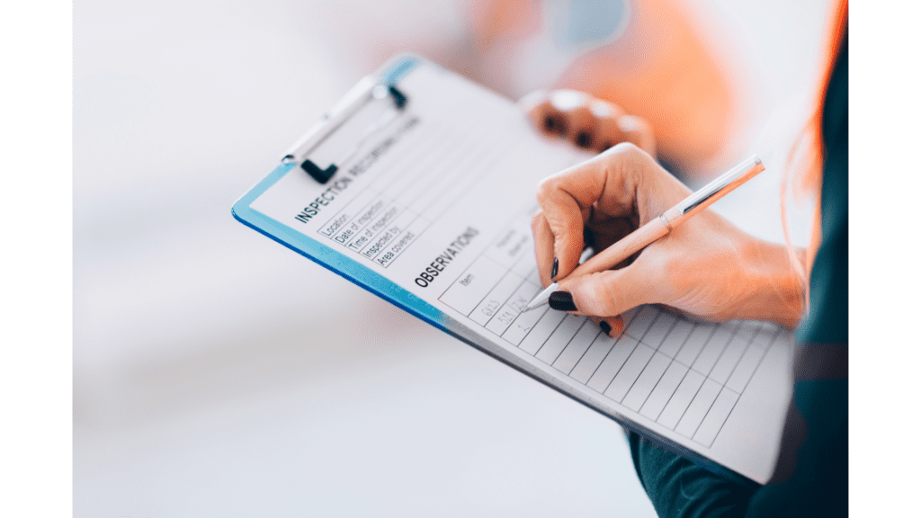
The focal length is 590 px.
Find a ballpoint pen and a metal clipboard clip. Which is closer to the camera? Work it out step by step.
Ballpoint pen: at (659, 225), depth ~ 27.1 cm
Metal clipboard clip: at (341, 120), depth ~ 34.4 cm
Comparison: 27.1 < 34.4
Closer: ballpoint pen
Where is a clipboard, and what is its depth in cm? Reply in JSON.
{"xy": [476, 262], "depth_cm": 30.2}
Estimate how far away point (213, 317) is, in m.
0.441
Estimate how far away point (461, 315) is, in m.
0.277
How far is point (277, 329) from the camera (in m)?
0.439
